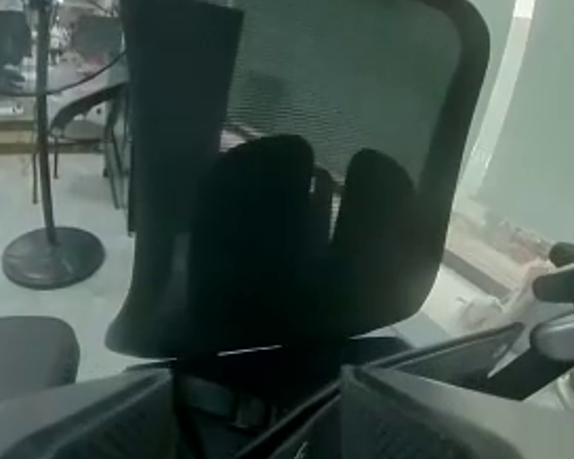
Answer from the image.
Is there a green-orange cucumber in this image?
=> No
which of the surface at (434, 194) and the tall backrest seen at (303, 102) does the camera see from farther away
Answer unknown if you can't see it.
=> The surface at (434, 194)
